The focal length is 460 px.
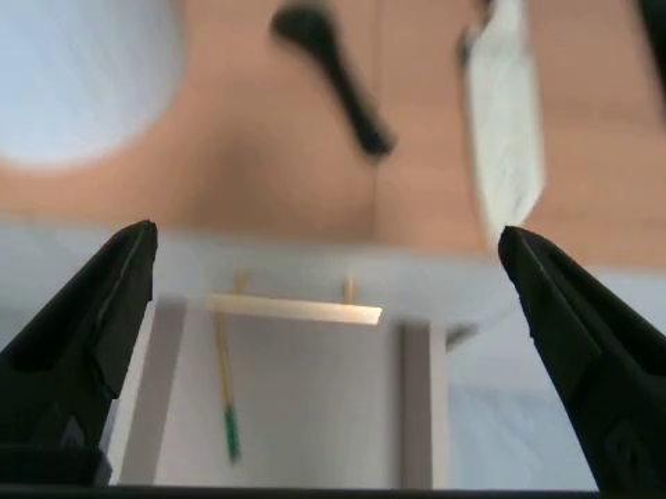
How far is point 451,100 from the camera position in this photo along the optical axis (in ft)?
1.16

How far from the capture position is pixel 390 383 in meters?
0.64

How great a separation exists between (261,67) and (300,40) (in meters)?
0.04

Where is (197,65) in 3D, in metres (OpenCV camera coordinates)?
(-0.104, -0.141, 0.341)

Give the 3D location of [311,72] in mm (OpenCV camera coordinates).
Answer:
(-17, -137, 352)

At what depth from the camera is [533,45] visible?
15.42 inches

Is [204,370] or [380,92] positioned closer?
[380,92]

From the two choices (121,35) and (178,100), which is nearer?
(121,35)

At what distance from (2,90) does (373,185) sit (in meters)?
0.22

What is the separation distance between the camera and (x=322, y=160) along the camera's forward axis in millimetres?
316

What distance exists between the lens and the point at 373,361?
652 mm

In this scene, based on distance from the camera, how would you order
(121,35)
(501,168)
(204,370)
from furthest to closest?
(204,370), (501,168), (121,35)

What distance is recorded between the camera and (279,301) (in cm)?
41.7

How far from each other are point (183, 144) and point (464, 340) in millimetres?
429

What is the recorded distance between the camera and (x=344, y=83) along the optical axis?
1.095ft

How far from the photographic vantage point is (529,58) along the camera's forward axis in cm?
37.3

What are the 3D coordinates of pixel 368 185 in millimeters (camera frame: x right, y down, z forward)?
(23, -44, 310)

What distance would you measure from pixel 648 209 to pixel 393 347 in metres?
0.40

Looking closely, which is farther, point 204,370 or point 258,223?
point 204,370

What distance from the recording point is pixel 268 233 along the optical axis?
0.29 meters

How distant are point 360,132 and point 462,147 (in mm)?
75

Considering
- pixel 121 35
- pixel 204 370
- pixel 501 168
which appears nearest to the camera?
pixel 121 35

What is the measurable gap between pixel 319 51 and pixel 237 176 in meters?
0.12
